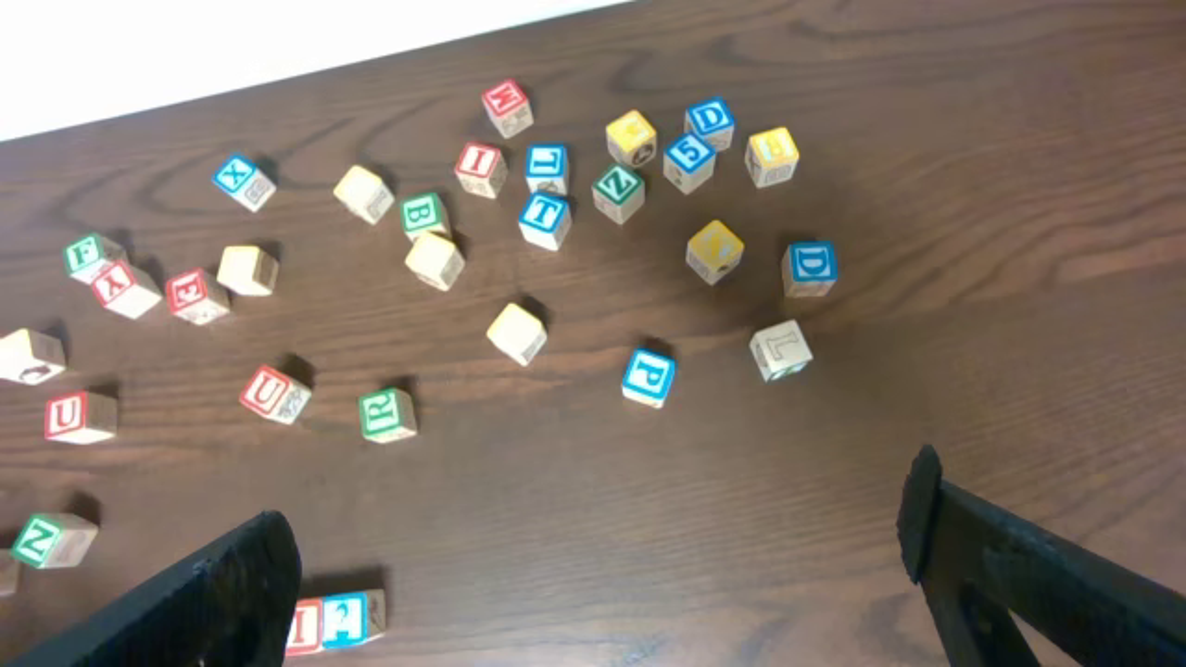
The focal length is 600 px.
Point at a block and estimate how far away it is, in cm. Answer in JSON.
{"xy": [241, 178], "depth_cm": 50.3}
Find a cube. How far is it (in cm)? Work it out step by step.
Position in the image: (273, 397)
Endpoints: (265, 415), (286, 376)
Apparent size = √((286 - 265)² + (415 - 376)²) = 44 px
Physical size ≈ 3.1 cm
Distance from the camera = focal length · physical size / apparent size = 600 · 3.1 / 44 = 42.3 cm
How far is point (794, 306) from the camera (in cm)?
45.7
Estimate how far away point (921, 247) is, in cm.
46.4
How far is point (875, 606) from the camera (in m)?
0.386
